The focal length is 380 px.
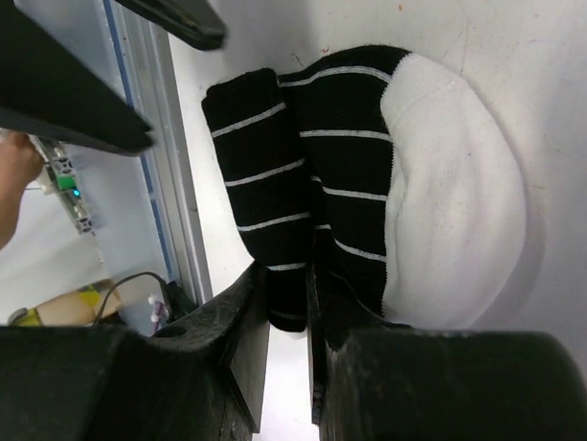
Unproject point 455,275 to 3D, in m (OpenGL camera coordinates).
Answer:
(0.036, -0.012, -0.084)

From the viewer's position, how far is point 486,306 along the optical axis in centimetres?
8.9

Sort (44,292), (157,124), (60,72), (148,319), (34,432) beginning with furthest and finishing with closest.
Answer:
(44,292) → (148,319) → (157,124) → (60,72) → (34,432)

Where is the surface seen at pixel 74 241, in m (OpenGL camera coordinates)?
(-0.814, -0.076, -1.409)

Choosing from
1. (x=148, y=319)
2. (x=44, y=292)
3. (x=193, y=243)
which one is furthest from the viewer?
(x=44, y=292)

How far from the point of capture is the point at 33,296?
50.69 inches

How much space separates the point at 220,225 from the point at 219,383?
16.4 centimetres

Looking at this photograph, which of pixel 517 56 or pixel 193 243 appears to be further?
pixel 193 243

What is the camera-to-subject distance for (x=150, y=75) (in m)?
0.23

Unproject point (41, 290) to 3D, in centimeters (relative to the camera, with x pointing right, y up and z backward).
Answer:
(-86.6, -24.2, -130.6)

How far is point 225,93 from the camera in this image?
0.12 meters

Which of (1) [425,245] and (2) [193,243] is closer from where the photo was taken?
(1) [425,245]

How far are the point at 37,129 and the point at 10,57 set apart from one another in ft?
0.07

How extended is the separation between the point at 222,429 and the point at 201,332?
0.02 meters

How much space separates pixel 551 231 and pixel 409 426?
0.232ft

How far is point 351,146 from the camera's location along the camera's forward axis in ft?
0.34

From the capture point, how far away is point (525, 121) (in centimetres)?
7.7

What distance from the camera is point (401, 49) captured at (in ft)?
0.29

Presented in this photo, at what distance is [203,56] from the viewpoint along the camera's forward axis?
17.7 centimetres

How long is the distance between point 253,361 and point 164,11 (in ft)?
0.30

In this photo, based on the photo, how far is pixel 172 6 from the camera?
8.3cm

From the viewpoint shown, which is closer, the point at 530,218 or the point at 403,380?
the point at 403,380

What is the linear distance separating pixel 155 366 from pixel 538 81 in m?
0.08
